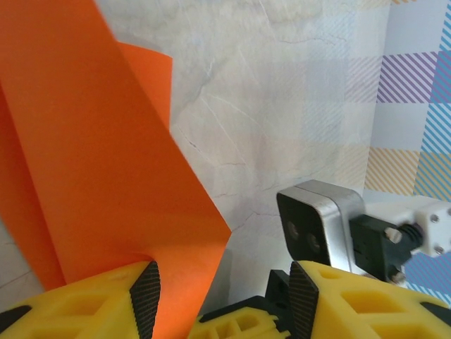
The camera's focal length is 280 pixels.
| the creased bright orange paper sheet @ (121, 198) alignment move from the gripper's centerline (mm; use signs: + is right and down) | -31, -29 |
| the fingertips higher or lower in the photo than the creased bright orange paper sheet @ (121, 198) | lower |
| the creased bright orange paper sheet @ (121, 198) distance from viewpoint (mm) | 83 |
